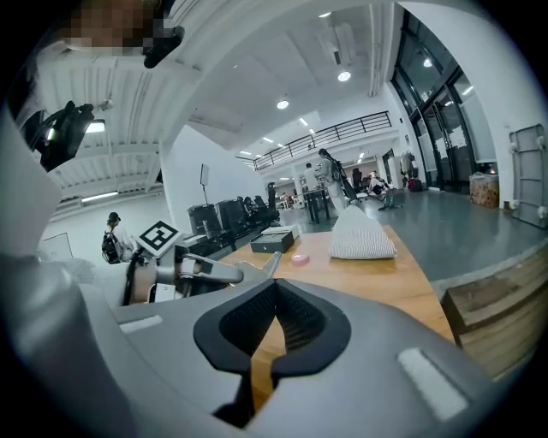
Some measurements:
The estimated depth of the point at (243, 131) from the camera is 613.8cm.
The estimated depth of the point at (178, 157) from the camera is 211.6cm.
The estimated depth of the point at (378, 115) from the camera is 370.4cm.
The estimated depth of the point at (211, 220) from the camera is 262.0cm.
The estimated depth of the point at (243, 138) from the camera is 663.2cm.
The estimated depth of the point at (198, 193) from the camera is 252.8cm.
